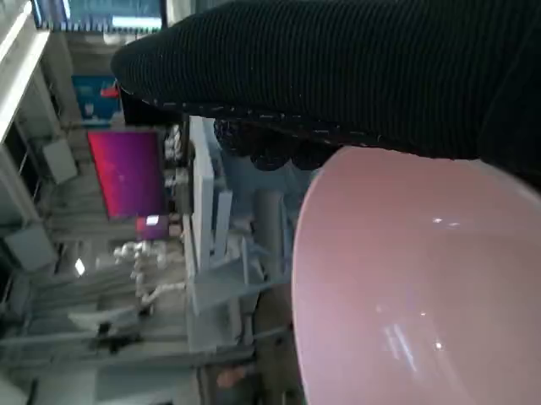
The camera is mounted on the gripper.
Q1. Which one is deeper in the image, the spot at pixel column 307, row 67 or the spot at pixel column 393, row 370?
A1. the spot at pixel column 393, row 370

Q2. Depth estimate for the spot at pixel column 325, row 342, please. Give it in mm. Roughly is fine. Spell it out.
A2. one hundred eighty-five millimetres

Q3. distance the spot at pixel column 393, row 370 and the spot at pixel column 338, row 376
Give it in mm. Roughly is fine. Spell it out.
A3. twenty-eight millimetres

